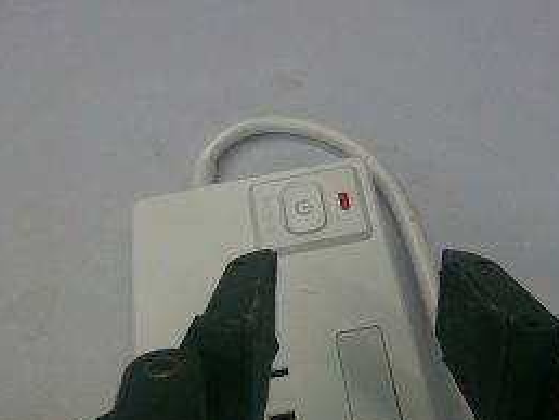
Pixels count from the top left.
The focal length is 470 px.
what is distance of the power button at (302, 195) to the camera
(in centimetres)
around 16.0 centimetres

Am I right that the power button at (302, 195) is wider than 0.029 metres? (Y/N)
N

